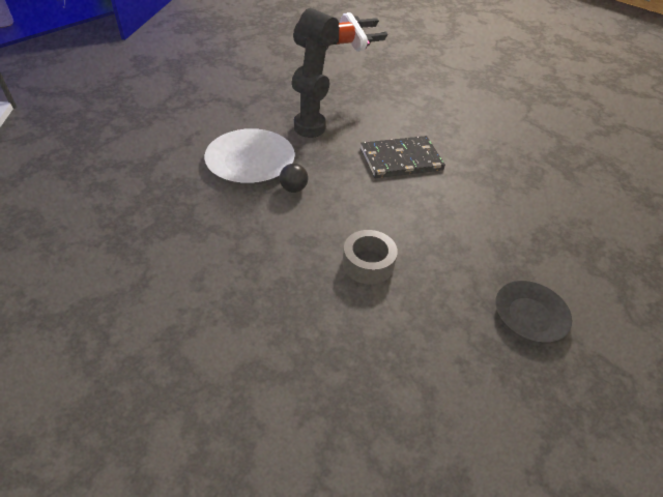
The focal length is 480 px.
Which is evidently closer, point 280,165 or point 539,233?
point 539,233

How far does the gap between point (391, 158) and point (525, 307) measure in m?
0.519

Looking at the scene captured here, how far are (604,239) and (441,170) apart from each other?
0.423m

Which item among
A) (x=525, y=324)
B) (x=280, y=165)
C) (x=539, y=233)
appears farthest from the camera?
(x=280, y=165)

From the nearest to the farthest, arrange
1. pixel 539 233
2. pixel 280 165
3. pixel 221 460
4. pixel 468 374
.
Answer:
pixel 221 460 → pixel 468 374 → pixel 539 233 → pixel 280 165

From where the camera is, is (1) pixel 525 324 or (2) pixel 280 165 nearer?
(1) pixel 525 324

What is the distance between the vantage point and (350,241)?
3.344ft

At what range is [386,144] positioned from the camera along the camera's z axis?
131.6 centimetres

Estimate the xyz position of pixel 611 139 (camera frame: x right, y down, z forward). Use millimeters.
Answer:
(831, -324, 1424)

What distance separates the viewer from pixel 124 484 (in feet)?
2.368

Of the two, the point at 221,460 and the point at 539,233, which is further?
the point at 539,233

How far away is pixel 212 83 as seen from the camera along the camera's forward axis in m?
1.523

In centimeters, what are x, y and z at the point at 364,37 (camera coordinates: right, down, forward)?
(8.9, -57.6, 131.2)

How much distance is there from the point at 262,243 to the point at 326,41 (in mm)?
528

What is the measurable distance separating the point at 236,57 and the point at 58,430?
1295 millimetres

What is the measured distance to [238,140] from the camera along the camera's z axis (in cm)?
130.7

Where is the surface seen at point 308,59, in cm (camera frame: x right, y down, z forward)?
(-5.9, -47.8, 121.4)

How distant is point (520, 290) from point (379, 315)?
30.5cm

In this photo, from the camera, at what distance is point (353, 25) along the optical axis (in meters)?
1.319

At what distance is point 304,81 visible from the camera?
1245mm

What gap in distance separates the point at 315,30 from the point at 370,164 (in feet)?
1.151

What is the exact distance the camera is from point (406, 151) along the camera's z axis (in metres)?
1.298

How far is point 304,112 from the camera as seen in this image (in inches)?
51.74
